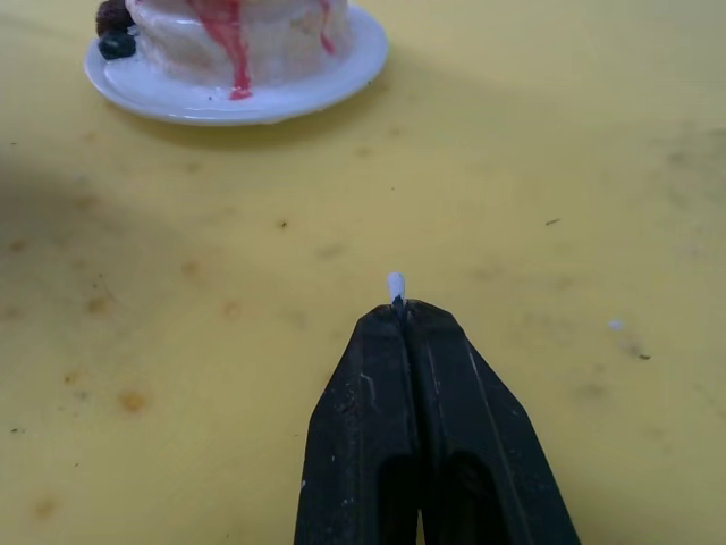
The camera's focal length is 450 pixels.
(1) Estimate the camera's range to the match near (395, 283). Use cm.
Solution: 11.9
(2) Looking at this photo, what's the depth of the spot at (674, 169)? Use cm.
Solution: 16.2
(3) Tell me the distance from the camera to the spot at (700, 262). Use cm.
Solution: 13.2
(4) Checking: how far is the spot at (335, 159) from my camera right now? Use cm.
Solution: 15.9
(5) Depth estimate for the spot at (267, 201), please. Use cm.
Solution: 14.3
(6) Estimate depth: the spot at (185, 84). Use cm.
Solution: 15.9
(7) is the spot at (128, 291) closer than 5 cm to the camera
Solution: No.
